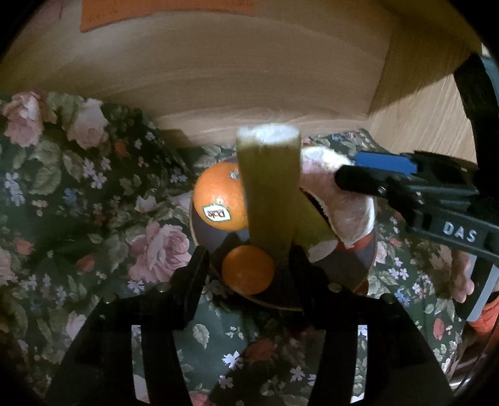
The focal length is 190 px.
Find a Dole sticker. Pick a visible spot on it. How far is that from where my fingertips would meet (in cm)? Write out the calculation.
Where the fingertips would meet: at (250, 253), depth ≈ 13.1 cm
Dole sticker: at (217, 213), depth ≈ 13.4 cm
Forward = object depth - fingertip depth = 13.4 - 13.1 = 0.3 cm
Right of the fingertips ≈ -2.3 cm
Down from the fingertips ≈ -2.8 cm
Straight-line distance = √(forward² + right² + down²) = √(0.3² + (-2.3)² + (-2.8)²) = 3.6 cm
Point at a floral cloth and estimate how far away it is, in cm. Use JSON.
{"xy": [94, 189], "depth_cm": 12.2}
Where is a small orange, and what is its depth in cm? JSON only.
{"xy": [246, 267], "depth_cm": 10.7}
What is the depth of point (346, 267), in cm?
14.7
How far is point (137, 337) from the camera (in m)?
0.10
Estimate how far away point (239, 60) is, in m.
0.18
